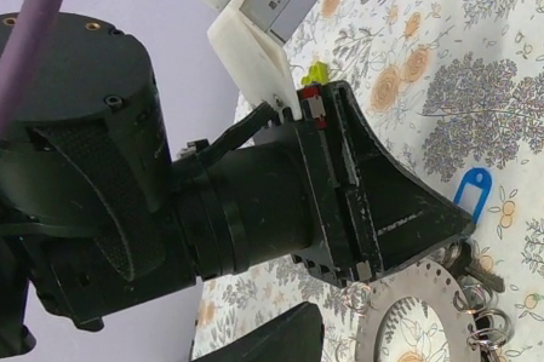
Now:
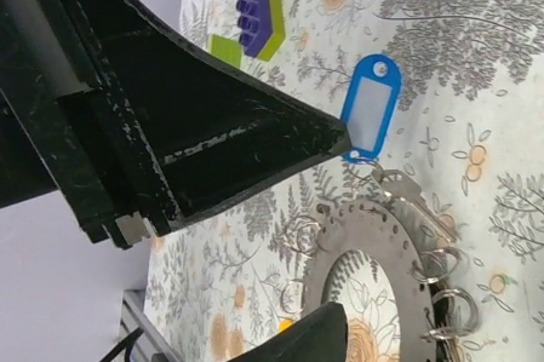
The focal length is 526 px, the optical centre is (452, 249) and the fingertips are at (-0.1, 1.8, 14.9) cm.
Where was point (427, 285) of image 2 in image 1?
[470, 311]
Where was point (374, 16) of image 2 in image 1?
[418, 114]
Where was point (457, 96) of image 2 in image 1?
[489, 167]
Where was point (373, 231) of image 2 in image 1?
[419, 279]
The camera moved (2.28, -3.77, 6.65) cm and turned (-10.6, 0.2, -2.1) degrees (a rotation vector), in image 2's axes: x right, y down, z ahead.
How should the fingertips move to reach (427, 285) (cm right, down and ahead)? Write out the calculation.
Same point in image 1: (470, 311)
Lens distortion: small
Without the rotation = (470, 311) rotated by (10.6, -0.2, 2.1) degrees = (468, 214)
Shift in y = 214 - 285 = -71 px
Pixels from centre = 214 - 249 = -35 px
Depth = (focal length * move down - pixels from centre * move ahead) / shift = (526 * (-3.77) - (-35) * 6.65) / (-71) = (-1983.02 - (-232.75)) / (-71) = -1750.27 / (-71) = 24.7 cm
Right of the camera = (x - centre x) * depth / focal length = (427 - 452) * 24.7 / 526 = -1.2 cm
Down from the camera = (y - centre y) * depth / focal length = (285 - 249) * 24.7 / 526 = 1.7 cm
Offset = (right, down, depth) - fingertips = (-1.2, 1.7, 24.7) - (-0.1, 1.8, 14.9) = (-1.1, -0.1, 9.8) cm
Between the fingers? no
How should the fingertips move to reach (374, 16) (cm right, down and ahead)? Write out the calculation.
Same point in image 1: (418, 114)
Lens distortion: small
Without the rotation = (418, 114) rotated by (10.6, -0.2, 2.1) degrees = (421, 2)
Shift in x = 421 - 374 = 47 px
Pixels from centre = 421 - 452 = -31 px
Depth = (focal length * move right - pixels from centre * move ahead) / shift = (526 * 2.28 - (-31) * 6.65) / 47 = (1199.28 - (-206.15)) / 47 = 1405.43 / 47 = 29.9 cm
Right of the camera = (x - centre x) * depth / focal length = (374 - 452) * 29.9 / 526 = -4.4 cm
Down from the camera = (y - centre y) * depth / focal length = (16 - 249) * 29.9 / 526 = -13.2 cm
Offset = (right, down, depth) - fingertips = (-4.4, -13.2, 29.9) - (-0.1, 1.8, 14.9) = (-4.3, -15.0, 15.0) cm
Between the fingers? no
